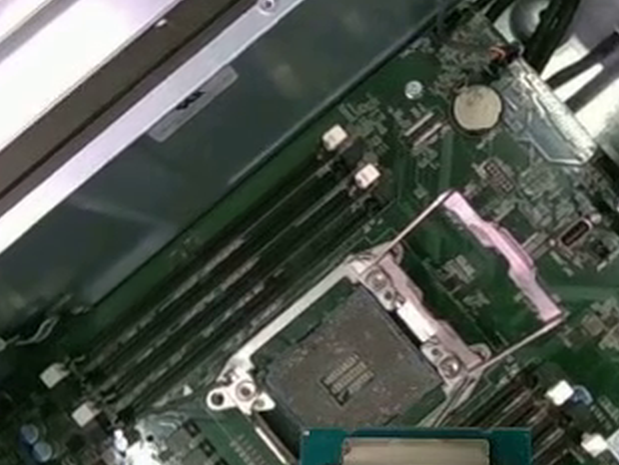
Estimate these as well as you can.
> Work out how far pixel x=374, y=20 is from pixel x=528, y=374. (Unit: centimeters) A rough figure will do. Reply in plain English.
The distance of pixel x=374, y=20 from pixel x=528, y=374 is about 15 cm.
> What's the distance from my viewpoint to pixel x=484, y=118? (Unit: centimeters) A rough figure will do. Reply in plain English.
Measured from the camera, pixel x=484, y=118 is 32 cm away.
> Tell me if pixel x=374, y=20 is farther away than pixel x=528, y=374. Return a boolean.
False
